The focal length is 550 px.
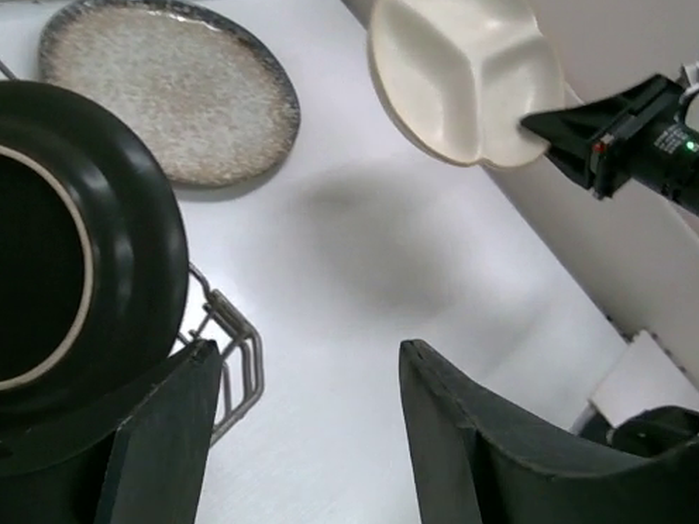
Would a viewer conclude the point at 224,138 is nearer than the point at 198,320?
No

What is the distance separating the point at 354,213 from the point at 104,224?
378mm

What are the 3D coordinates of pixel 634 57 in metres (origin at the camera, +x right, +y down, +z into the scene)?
(0.343, -0.246, 0.685)

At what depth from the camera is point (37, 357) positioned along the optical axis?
0.295 meters

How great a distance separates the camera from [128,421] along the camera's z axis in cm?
8.6

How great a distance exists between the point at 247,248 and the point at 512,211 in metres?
0.416

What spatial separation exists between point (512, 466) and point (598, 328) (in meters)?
0.766

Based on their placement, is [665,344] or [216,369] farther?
[665,344]

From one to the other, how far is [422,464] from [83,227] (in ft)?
0.794

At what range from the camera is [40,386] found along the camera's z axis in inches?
11.70

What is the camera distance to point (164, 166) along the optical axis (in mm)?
544

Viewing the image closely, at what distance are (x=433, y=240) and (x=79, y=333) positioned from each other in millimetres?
471

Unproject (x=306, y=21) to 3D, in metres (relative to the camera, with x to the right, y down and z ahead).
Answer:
(-0.062, -0.340, 0.793)

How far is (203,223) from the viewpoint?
54.3cm

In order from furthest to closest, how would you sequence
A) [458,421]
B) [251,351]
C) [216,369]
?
[251,351]
[216,369]
[458,421]

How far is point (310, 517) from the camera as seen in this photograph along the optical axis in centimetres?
44.7

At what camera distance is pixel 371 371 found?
21.54 inches

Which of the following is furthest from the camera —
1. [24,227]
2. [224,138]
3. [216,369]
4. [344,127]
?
[344,127]

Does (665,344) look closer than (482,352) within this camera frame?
No

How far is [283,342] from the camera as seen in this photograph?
0.517m

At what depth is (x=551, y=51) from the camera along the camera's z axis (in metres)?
0.545

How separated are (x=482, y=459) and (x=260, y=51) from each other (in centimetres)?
68.4

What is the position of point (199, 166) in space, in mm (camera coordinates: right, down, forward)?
(-154, -97, 564)
